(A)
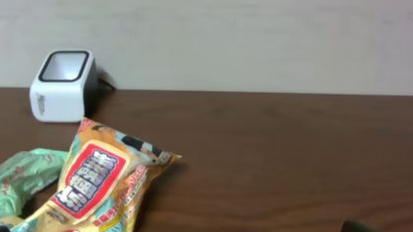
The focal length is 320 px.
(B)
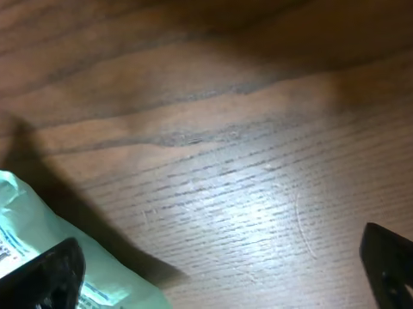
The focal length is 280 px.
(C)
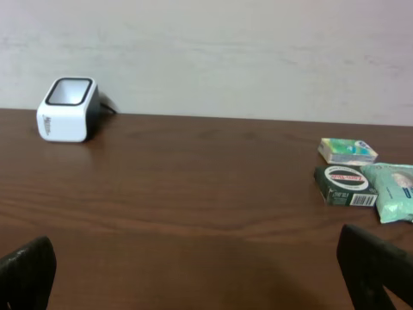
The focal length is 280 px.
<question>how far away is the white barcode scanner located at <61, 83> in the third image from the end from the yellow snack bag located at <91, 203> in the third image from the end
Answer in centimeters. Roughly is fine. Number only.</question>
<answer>26</answer>
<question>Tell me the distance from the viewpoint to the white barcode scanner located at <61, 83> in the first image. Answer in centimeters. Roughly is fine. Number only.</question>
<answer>46</answer>
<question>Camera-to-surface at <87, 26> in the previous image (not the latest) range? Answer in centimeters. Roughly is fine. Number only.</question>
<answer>12</answer>
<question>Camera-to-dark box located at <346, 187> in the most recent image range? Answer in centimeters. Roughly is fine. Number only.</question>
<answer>38</answer>
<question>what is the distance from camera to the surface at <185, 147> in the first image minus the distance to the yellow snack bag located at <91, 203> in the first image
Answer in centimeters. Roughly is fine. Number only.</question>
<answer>17</answer>
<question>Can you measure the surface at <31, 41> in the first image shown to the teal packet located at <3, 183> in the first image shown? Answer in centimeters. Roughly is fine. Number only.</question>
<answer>36</answer>
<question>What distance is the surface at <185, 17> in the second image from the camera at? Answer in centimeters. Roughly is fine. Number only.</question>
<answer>11</answer>
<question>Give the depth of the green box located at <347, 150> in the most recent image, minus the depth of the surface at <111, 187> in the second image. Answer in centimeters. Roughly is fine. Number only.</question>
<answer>32</answer>
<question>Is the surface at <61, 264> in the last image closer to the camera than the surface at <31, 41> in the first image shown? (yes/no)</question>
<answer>Yes.</answer>
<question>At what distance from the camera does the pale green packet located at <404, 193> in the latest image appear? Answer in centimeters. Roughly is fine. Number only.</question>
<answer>37</answer>
